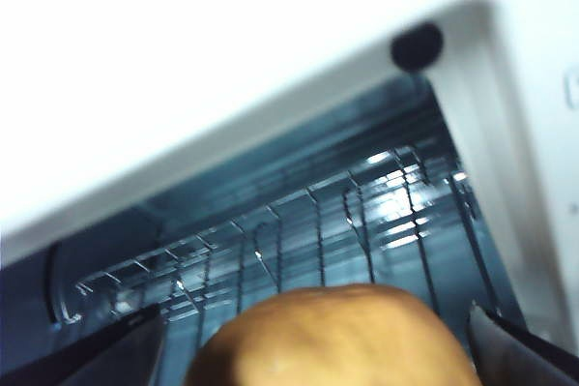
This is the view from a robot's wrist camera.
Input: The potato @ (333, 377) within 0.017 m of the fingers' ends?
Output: No
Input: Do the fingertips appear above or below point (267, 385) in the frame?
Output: Above
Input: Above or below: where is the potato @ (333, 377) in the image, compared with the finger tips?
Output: Below
